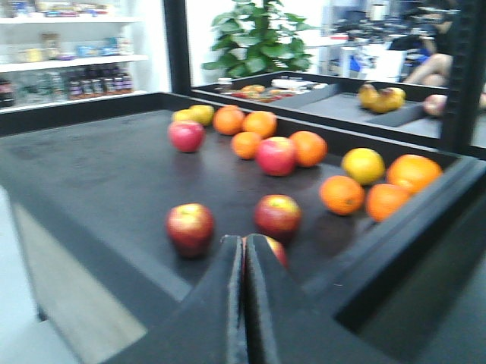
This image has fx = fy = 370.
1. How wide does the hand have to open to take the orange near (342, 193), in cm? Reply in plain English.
Width-wise, the orange near (342, 193) comes in at 7.8 cm.
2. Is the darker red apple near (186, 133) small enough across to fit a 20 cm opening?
yes
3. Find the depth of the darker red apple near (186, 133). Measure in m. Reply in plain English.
Measured from the camera, the darker red apple near (186, 133) is 1.019 m away.
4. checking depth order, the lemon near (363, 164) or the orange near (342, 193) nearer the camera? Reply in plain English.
The nearer to the camera, of the lemon near (363, 164) and the orange near (342, 193), is the orange.
